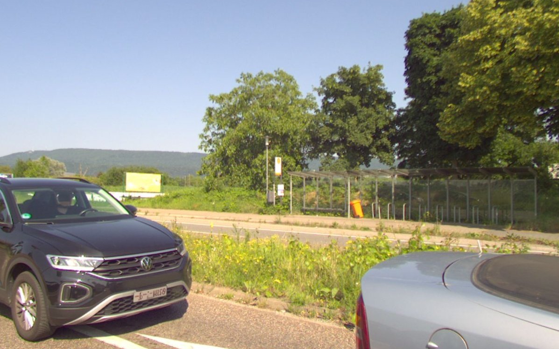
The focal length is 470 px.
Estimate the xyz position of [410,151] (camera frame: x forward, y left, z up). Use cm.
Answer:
(3426, -926, 161)

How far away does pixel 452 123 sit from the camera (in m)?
22.1

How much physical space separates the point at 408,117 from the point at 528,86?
56.4ft

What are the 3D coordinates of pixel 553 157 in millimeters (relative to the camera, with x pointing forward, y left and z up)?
(35628, -19502, 1202)

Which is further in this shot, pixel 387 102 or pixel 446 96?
pixel 387 102

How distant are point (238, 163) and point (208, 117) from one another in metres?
6.16

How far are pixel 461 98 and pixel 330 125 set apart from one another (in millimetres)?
11303

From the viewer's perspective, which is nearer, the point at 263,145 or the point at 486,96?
the point at 486,96

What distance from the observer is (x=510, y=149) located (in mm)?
32599

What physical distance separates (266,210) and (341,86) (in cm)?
1071

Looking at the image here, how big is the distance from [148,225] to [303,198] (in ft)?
91.4

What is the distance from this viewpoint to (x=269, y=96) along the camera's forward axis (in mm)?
36529

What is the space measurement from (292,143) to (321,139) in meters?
2.25

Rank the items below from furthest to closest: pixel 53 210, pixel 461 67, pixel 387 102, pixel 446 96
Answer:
1. pixel 387 102
2. pixel 446 96
3. pixel 461 67
4. pixel 53 210

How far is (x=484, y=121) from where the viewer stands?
22.0m

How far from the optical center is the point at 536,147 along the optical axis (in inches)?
1419

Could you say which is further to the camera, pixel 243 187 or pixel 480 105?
pixel 243 187

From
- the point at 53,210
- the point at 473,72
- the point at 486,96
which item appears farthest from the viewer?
the point at 473,72

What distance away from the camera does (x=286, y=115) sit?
35987mm

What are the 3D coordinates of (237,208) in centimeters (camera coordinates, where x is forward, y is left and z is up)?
(2980, 274, -215)

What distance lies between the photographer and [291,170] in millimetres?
33806

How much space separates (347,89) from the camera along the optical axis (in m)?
32.8

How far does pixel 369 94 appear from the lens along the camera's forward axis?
3319cm
